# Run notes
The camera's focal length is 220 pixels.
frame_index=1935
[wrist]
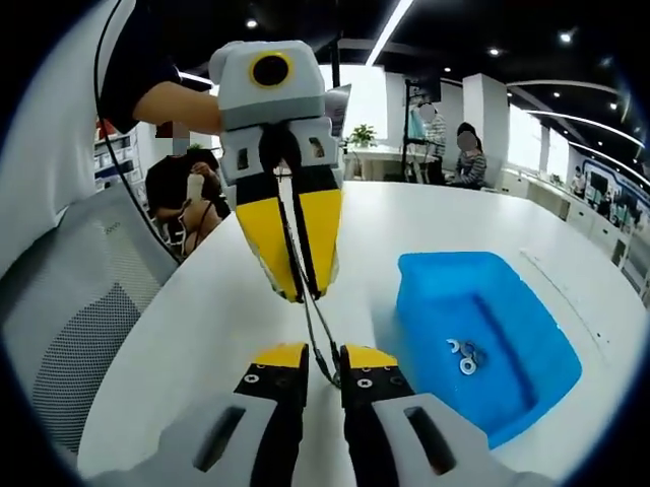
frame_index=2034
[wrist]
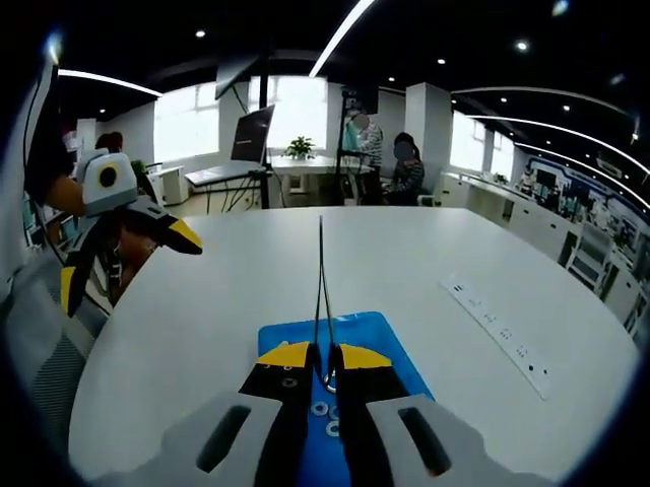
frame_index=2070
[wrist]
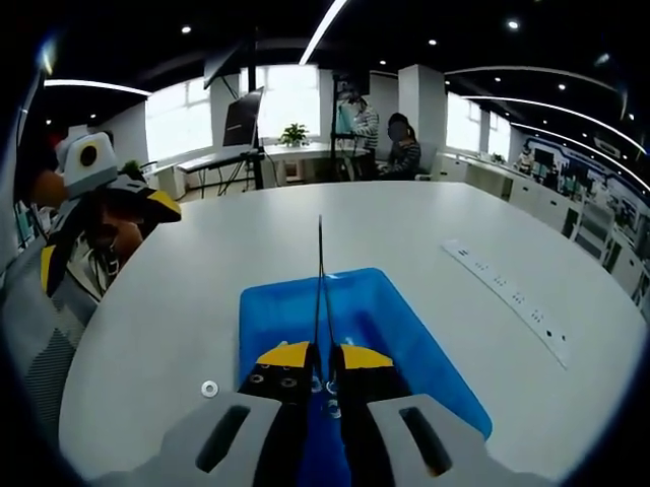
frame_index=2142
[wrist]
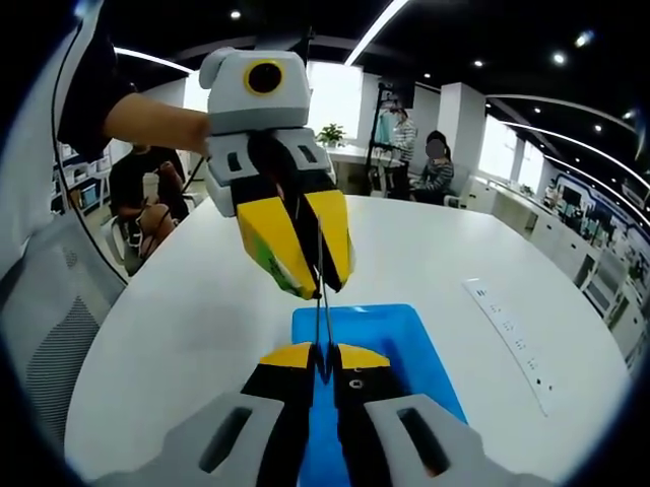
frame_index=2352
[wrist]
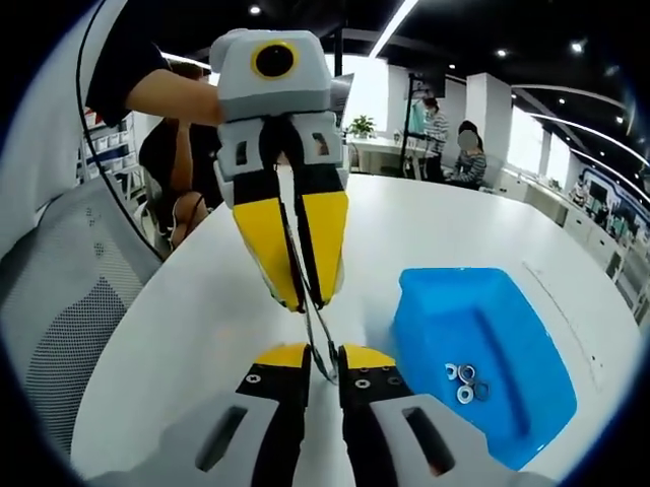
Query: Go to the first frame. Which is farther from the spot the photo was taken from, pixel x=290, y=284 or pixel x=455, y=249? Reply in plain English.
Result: From the camera's viewpoint, the farther of pixel x=290, y=284 and pixel x=455, y=249 is pixel x=455, y=249.
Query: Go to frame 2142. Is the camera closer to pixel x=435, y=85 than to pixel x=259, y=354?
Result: No
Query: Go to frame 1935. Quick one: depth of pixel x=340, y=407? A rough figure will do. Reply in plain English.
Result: The camera's distance to pixel x=340, y=407 comes out to 11 cm.
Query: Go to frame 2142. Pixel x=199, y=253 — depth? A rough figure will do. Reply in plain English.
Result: The camera sees pixel x=199, y=253 at a depth of 33 cm.
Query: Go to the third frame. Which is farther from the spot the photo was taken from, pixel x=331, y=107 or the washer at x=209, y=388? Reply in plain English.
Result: Of the two, pixel x=331, y=107 and the washer at x=209, y=388, the farther is pixel x=331, y=107.
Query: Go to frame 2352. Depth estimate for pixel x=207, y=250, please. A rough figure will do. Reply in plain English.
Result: From the lens, pixel x=207, y=250 is about 26 cm away.
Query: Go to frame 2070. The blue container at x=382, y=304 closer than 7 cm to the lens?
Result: No
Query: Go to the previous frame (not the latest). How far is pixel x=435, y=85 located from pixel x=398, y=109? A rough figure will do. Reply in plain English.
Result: The actual distance between pixel x=435, y=85 and pixel x=398, y=109 is close to 317 cm.
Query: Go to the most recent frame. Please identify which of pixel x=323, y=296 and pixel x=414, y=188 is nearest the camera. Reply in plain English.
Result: Measured from the camera, the closer of pixel x=323, y=296 and pixel x=414, y=188 is pixel x=323, y=296.
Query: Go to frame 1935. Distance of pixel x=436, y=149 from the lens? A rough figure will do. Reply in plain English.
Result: Pixel x=436, y=149 appears at a camera distance of 182 cm.
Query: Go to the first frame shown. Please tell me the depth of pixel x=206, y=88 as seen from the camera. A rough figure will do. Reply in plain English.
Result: In camera coordinates, pixel x=206, y=88 has a depth of 322 cm.
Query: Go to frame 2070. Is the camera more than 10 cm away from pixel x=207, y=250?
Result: Yes
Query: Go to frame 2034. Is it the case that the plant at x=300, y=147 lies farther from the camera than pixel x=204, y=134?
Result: No
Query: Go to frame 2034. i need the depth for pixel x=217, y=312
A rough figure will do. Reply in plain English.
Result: From the look of it, pixel x=217, y=312 is 25 cm from the camera.
